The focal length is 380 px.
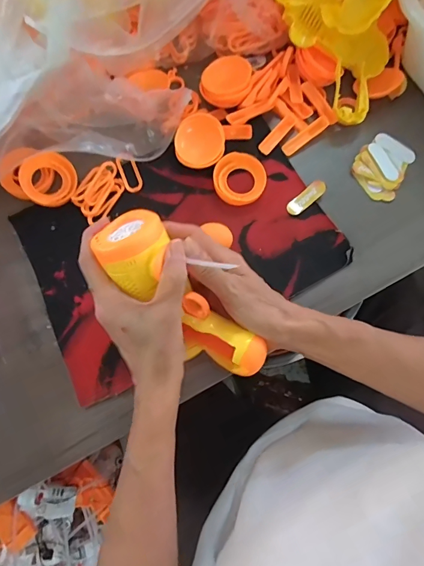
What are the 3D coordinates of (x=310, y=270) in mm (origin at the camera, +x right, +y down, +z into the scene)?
(105, -13, 403)

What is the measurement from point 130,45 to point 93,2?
53mm

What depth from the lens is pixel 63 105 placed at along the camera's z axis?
404mm

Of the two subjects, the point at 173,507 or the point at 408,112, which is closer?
the point at 173,507

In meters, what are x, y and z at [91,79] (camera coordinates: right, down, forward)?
(-0.130, -0.220, 0.406)

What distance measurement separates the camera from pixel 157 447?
0.297 metres

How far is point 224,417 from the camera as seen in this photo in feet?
1.610

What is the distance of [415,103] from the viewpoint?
18.15 inches

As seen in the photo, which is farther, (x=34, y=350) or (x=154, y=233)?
(x=34, y=350)

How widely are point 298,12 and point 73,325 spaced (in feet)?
1.425

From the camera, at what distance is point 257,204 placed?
0.421 metres

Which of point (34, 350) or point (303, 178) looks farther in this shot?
point (303, 178)

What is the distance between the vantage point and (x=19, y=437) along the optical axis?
0.365 m

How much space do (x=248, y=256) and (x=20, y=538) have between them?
43.6 cm

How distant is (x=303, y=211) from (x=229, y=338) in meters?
0.192

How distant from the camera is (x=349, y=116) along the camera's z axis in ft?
1.431

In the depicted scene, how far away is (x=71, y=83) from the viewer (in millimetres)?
398

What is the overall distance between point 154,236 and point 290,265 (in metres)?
0.173

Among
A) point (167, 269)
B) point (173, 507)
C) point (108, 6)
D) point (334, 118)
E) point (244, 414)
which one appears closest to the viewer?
point (167, 269)

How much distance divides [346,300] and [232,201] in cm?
17.6

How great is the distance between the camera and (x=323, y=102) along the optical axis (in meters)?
0.450

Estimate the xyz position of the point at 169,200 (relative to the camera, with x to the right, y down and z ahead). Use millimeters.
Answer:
(-48, -93, 429)

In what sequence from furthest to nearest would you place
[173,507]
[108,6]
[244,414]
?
[244,414] → [108,6] → [173,507]
